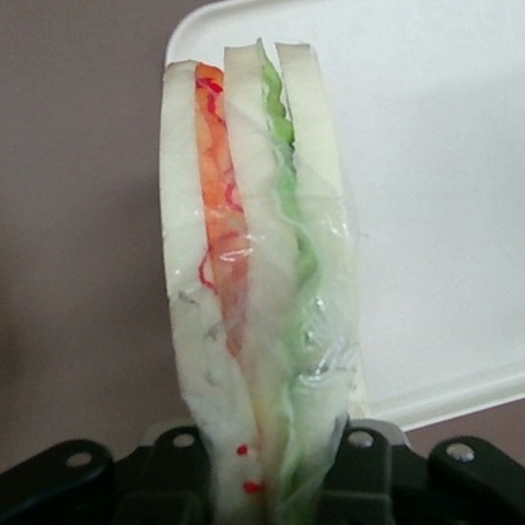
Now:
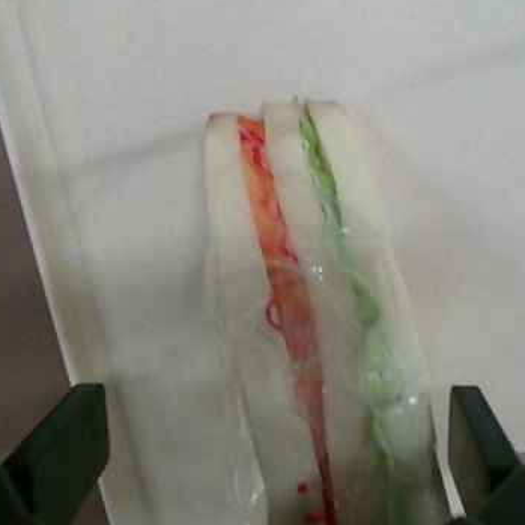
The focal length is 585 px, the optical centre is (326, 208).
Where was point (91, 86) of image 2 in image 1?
hidden
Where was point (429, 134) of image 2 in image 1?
[446, 139]
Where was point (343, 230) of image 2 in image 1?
moved
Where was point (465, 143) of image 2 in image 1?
[467, 144]
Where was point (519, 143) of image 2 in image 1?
[498, 142]
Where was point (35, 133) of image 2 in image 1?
hidden
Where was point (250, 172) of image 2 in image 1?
moved
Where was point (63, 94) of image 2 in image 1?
hidden
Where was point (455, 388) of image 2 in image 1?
on the gripper
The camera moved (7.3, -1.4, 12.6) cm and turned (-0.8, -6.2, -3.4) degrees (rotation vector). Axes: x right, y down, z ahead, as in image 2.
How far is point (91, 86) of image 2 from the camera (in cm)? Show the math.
Match in image 1: hidden, so can't triangulate
Depth by eye ~ 20.7 cm
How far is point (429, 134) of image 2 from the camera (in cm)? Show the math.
Match in image 1: (446, 139)
Lens distortion: small
Without the rotation = (446, 139) rotated by (0.8, 6.2, 3.4) degrees = (518, 138)
Shift in x = 518 - 429 = 89 px
Pixels from centre = 518 - 326 = 192 px
Depth = (focal length * move right - pixels from centre * move ahead) / shift = (585 * 7.3 - 192 * 12.6) / 89 = (4270.5 - 2419.2) / 89 = 1851.3 / 89 = 20.8 cm
